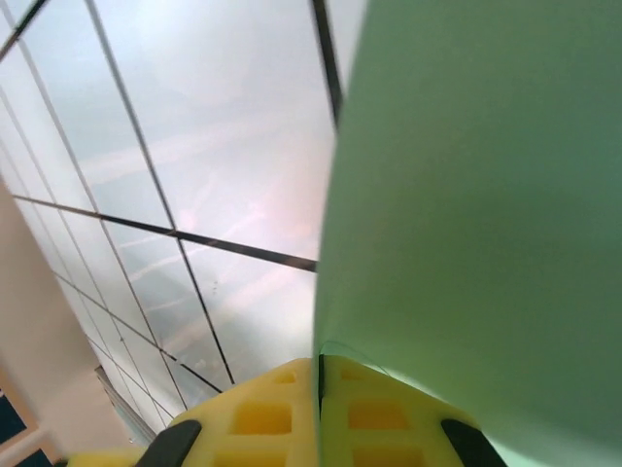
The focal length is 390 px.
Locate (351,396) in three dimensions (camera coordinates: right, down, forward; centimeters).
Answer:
(0.8, 2.9, 7.1)

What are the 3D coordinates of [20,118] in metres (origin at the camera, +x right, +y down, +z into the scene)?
(-0.199, -0.082, 0.261)

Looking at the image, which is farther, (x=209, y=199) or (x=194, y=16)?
(x=209, y=199)

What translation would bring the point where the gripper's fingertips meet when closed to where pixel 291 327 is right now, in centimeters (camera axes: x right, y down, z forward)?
(-0.9, -0.4, 3.7)

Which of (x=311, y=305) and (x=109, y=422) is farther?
(x=109, y=422)

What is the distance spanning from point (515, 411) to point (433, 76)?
69 mm

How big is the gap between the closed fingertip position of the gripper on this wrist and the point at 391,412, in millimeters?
27

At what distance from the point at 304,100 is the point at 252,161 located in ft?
0.092

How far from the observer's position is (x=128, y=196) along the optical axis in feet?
0.597

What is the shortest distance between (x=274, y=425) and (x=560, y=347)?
54 mm

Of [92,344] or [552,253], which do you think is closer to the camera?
[552,253]

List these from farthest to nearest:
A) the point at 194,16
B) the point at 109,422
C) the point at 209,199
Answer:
the point at 109,422, the point at 209,199, the point at 194,16

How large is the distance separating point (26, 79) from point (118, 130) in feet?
0.355

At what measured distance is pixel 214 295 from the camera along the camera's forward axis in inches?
6.40

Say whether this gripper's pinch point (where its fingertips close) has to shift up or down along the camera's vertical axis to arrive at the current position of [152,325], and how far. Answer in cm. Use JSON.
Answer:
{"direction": "down", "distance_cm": 2.4}

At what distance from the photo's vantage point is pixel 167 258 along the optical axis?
0.597 ft

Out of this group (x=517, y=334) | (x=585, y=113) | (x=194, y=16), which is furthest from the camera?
(x=194, y=16)

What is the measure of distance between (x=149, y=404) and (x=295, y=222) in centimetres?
39.0

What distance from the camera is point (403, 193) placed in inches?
2.98

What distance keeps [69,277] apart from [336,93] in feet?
1.412

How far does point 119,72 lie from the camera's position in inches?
5.39

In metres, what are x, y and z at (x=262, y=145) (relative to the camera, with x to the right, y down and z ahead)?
(-0.012, -0.024, 0.100)

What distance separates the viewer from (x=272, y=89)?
0.089 m

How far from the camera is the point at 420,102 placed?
66 millimetres

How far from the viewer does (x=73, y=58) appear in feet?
0.523

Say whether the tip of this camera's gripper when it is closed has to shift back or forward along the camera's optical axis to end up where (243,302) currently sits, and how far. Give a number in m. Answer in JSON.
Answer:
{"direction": "forward", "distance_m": 0.053}

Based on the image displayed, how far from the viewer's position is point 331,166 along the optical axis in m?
0.087
